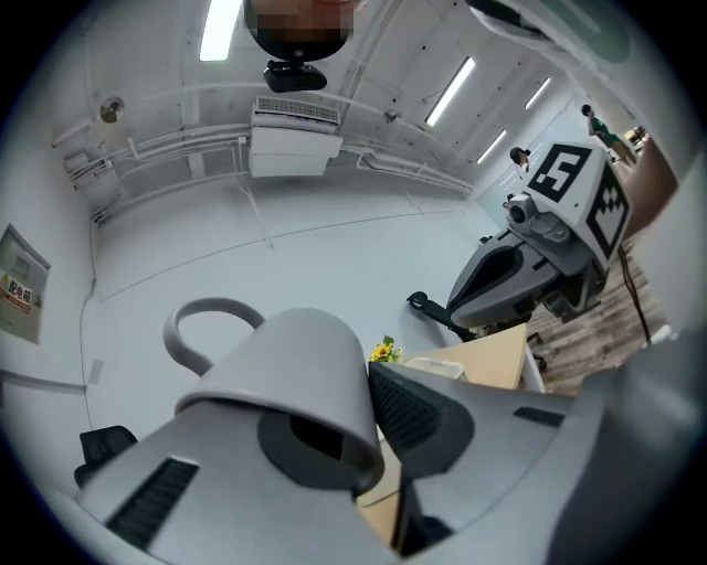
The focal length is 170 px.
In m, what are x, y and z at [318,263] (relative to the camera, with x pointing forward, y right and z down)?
(1.396, -0.314, -0.152)

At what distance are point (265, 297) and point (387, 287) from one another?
40.85 inches

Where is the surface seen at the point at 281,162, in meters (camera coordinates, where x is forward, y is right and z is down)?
(1.385, -0.744, -1.187)

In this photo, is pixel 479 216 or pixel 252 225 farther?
pixel 479 216

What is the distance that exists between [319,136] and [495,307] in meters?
1.962

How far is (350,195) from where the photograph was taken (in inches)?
81.35

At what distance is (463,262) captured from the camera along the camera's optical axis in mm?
2393

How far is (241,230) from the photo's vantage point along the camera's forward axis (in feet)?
4.102

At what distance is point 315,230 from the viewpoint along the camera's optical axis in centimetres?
155.9

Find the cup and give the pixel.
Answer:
(291,375)

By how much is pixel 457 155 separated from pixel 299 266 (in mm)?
4288

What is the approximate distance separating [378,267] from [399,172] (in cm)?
173.8

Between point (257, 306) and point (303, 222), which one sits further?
point (303, 222)

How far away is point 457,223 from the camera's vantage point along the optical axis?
3.130 m

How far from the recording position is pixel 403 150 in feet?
8.048

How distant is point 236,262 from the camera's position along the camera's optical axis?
3.667 feet

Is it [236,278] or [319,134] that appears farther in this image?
[319,134]

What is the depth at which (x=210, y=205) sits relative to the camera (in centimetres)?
121.8
